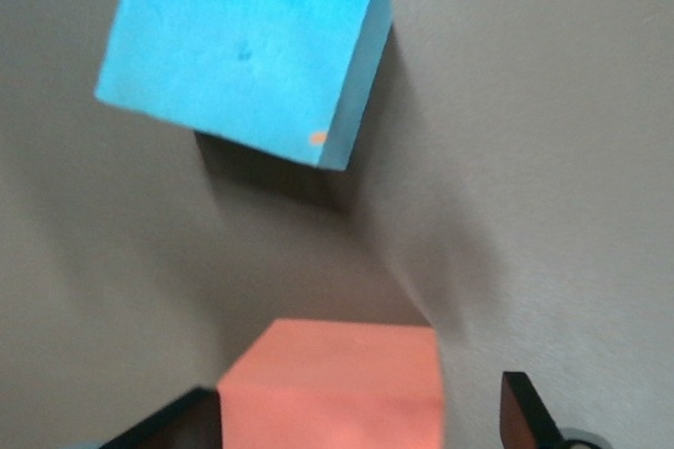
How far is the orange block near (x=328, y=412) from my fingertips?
3.8 centimeters
